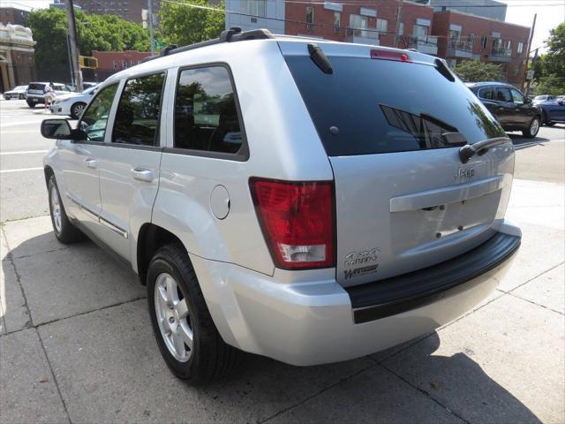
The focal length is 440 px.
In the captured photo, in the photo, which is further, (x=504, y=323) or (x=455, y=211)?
(x=504, y=323)

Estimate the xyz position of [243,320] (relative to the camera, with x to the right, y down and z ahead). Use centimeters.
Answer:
(-18, 49, 200)

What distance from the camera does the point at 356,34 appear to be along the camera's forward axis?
43.2 metres

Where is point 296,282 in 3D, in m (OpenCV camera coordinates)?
(0.06, 0.29, 1.84)

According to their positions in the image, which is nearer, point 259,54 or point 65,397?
point 259,54

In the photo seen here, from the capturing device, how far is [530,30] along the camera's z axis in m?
57.8

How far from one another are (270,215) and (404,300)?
728mm

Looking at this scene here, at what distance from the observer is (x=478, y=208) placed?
8.14 feet

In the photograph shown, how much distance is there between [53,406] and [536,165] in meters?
11.4

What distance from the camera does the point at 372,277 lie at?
2027 millimetres

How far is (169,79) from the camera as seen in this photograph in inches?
105

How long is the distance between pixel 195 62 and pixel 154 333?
5.53ft

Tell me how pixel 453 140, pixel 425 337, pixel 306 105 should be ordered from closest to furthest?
pixel 306 105
pixel 453 140
pixel 425 337

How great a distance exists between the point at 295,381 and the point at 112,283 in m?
2.07

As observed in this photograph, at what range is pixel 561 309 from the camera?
353 cm

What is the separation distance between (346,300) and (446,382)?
1266mm

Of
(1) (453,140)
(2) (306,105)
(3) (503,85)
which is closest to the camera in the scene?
(2) (306,105)

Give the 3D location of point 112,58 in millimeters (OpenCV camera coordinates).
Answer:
(-29764, -26826, 76750)

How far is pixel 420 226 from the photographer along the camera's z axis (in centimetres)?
214

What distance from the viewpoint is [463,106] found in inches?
105

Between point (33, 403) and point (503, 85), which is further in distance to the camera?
point (503, 85)

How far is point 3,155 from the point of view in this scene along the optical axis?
10312mm

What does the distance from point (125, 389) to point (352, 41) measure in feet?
141
